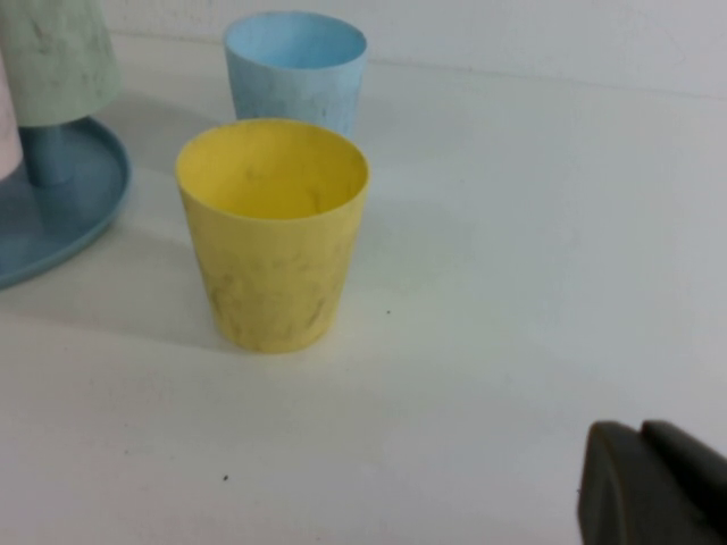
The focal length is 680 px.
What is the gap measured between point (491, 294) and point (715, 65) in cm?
33.6

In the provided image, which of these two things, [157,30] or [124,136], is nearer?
[124,136]

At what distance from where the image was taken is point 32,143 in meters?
0.373

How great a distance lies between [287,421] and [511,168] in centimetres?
25.3

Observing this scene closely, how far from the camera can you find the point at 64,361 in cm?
29.9

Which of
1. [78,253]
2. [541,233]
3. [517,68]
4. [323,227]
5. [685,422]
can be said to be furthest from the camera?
[517,68]

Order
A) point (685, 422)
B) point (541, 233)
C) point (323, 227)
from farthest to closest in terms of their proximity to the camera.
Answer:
point (541, 233)
point (685, 422)
point (323, 227)

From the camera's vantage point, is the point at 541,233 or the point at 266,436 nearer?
the point at 266,436

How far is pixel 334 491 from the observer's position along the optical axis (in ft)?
0.857

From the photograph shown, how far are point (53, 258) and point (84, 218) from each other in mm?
41

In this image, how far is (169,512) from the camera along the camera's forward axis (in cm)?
25.0

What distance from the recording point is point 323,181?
1.018 ft

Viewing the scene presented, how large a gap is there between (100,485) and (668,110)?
0.485 metres

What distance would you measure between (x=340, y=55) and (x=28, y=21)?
0.536ft

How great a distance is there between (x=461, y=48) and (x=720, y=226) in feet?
0.811

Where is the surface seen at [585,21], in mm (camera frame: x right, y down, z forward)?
(175, -208, 529)

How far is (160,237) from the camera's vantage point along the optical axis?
37.0cm

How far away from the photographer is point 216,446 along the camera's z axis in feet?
0.893

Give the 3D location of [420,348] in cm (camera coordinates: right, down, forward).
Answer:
(3.0, 2.7, 32.1)

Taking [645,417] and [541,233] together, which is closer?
[645,417]

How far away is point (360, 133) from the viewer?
18.63 inches

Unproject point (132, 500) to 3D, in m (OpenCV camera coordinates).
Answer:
(-0.083, 0.077, 0.252)

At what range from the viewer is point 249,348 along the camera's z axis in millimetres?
310
